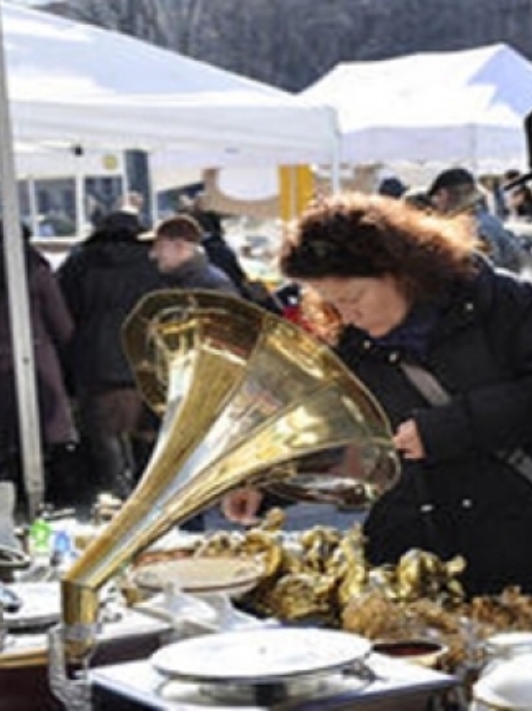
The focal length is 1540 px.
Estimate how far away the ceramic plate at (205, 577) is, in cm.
228.7
